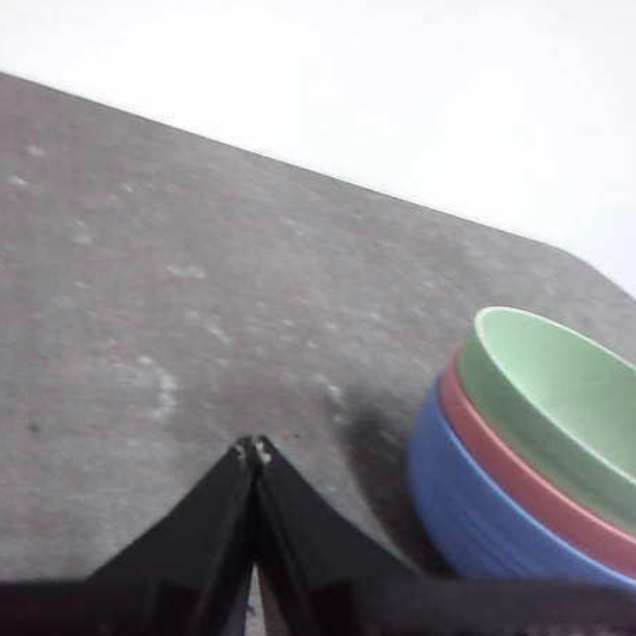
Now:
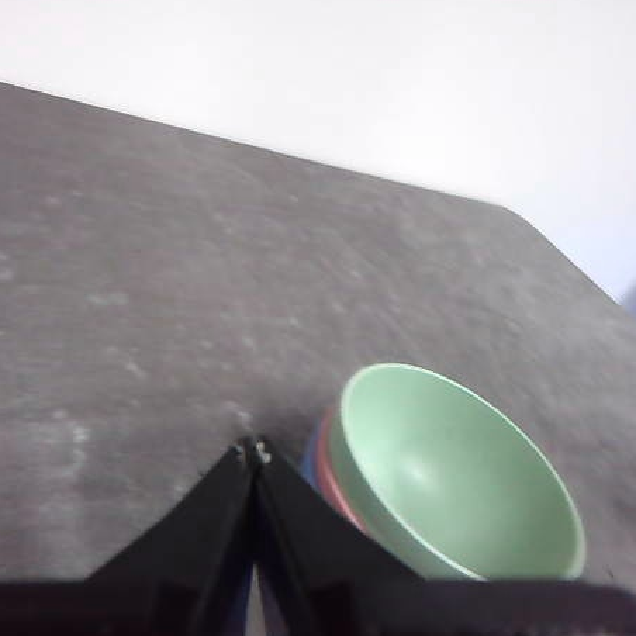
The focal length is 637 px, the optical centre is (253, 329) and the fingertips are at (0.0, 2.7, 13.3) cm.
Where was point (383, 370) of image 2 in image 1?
[508, 313]
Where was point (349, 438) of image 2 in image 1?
[488, 358]
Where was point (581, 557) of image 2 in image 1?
out of view
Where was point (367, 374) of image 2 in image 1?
[492, 312]
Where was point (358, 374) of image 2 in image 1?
[483, 310]
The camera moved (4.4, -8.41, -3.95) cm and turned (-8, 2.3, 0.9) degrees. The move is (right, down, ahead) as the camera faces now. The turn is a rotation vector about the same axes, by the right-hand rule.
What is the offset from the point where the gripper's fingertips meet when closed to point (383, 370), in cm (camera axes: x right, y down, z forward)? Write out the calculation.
Same point in image 1: (508, 313)
Lens distortion: small
With the camera's turn undone = (508, 313) rotated by (8, -2.3, -0.9) degrees = (481, 220)
Shift in y = 220 - 370 = -150 px
Pixels from centre = 220 - 329 = -109 px
Depth = (focal length * move down - pixels from centre * move ahead) / shift = (637 * (-8.41) - (-109) * (-3.95)) / (-150) = (-5357.17 - 430.55) / (-150) = -5787.72 / (-150) = 38.6 cm
Right of the camera = (x - centre x) * depth / focal length = (383 - 253) * 38.6 / 637 = 7.9 cm
Down from the camera = (y - centre y) * depth / focal length = (370 - 329) * 38.6 / 637 = 2.5 cm
From the fingertips = (right, down, depth) - fingertips = (7.9, 2.5, 38.6) - (0.0, 2.7, 13.3) = (7.9, -0.2, 25.3) cm
If I closed now, would that point be between the fingertips? no
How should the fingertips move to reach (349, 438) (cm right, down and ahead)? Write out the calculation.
Same point in image 1: (488, 358)
Lens distortion: small
With the camera's turn undone = (488, 358) rotated by (8, -2.3, -0.9) degrees = (460, 266)
Shift in y = 266 - 438 = -172 px
Pixels from centre = 266 - 329 = -63 px
Depth = (focal length * move down - pixels from centre * move ahead) / shift = (637 * (-8.41) - (-63) * (-3.95)) / (-172) = (-5357.17 - 248.85) / (-172) = -5606.02 / (-172) = 32.6 cm
Right of the camera = (x - centre x) * depth / focal length = (349 - 253) * 32.6 / 637 = 4.9 cm
Down from the camera = (y - centre y) * depth / focal length = (438 - 329) * 32.6 / 637 = 5.6 cm
From the fingertips = (right, down, depth) - fingertips = (4.9, 5.6, 32.6) - (0.0, 2.7, 13.3) = (4.9, 2.9, 19.3) cm
If I closed now, would that point be between the fingertips? no
